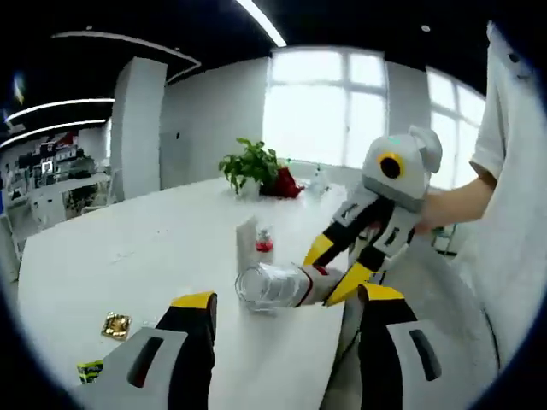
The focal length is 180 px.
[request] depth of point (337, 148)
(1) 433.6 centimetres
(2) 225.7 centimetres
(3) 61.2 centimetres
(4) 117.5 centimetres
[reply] 2
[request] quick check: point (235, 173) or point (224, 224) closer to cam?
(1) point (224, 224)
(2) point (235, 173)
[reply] 1
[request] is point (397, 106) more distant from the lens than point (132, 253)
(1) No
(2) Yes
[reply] 2
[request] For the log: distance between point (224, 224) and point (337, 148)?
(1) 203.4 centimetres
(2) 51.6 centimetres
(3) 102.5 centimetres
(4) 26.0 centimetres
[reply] 1
